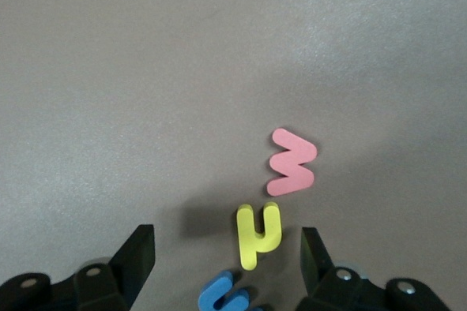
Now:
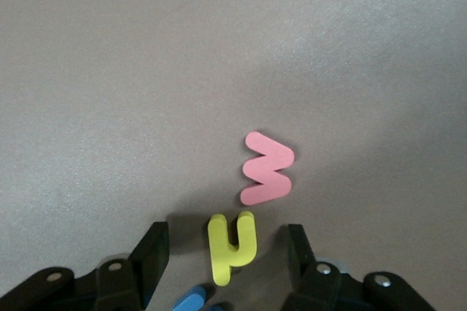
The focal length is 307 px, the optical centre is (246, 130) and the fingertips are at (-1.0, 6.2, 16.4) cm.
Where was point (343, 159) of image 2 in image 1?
[361, 155]
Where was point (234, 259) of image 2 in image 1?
[260, 245]
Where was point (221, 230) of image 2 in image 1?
[248, 219]
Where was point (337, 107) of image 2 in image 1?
[355, 107]
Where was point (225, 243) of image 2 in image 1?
[252, 231]
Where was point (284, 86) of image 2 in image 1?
[307, 87]
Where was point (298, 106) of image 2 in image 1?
[320, 105]
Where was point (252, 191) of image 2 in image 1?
[278, 183]
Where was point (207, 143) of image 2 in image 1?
[236, 138]
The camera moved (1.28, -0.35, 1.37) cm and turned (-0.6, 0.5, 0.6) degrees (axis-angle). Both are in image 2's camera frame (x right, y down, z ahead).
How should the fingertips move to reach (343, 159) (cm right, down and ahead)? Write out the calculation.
In image 1: (361, 155)
Lens distortion: small
Without the rotation = (361, 155) rotated by (0.6, -0.5, -0.6) degrees = (358, 151)
Parallax in x = 358 − 343 = 15 px
Pixels from centre = 358 − 246 = 112 px
Depth = (focal length × move right − pixels from centre × move ahead) ÷ parallax = (307 × 1.28 − 112 × 1.37) ÷ 15 = (392.96 − 153.44) ÷ 15 = 239.52 ÷ 15 = 16.0 cm
Right of the camera = (x − centre x) × depth ÷ focal length = (343 − 246) × 16.0 ÷ 307 = 5.1 cm
Down from the camera = (y − centre y) × depth ÷ focal length = (159 − 130) × 16.0 ÷ 307 = 1.5 cm
Offset = (right, down, depth) − fingertips = (5.1, 1.5, 16.0) − (-1.0, 6.2, 16.4) = (6.1, -4.7, -0.4) cm
Would closing now pinch that exact spot? no
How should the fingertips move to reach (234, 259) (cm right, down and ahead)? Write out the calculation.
In image 1: (260, 245)
Lens distortion: small
Without the rotation = (260, 245) rotated by (0.6, -0.5, -0.6) degrees = (258, 241)
Parallax in x = 258 − 234 = 24 px
Pixels from centre = 258 − 246 = 12 px
Depth = (focal length × move right − pixels from centre × move ahead) ÷ parallax = (307 × 1.28 − 12 × 1.37) ÷ 24 = (392.96 − 16.44) ÷ 24 = 376.52 ÷ 24 = 15.7 cm
Right of the camera = (x − centre x) × depth ÷ focal length = (234 − 246) × 15.7 ÷ 307 = -0.6 cm
Down from the camera = (y − centre y) × depth ÷ focal length = (259 − 130) × 15.7 ÷ 307 = 6.6 cm
Offset = (right, down, depth) − fingertips = (-0.6, 6.6, 15.7) − (-1.0, 6.2, 16.4) = (0.4, 0.4, -0.7) cm
Would closing now pinch that exact spot? yes
